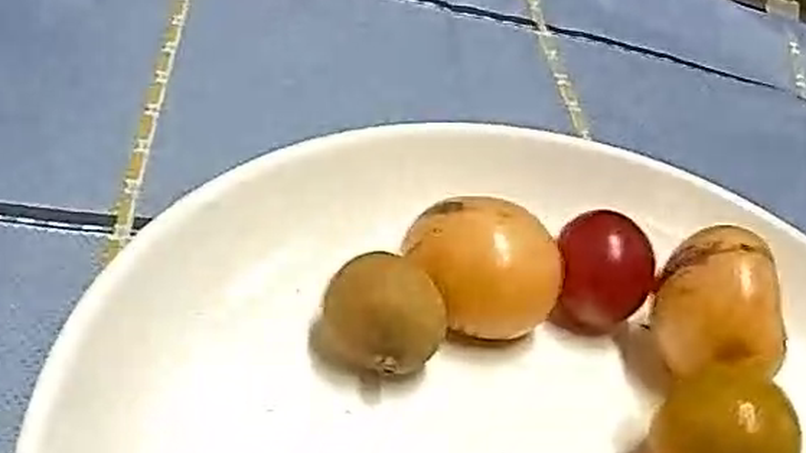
From the camera's view, which of the two is not the rightmost: the small kiwi @ <385, 313> or the red cherry tomato @ <610, 261>? -> The small kiwi.
Suppose the photo fades out column by column, beginning on the right. Is the white plate @ <178, 397> gone before the middle of the picture? -> No.
Turned a quarter turn counterclockwise, would the small kiwi @ <385, 313> sit above the red cherry tomato @ <610, 261> in the picture? -> No.
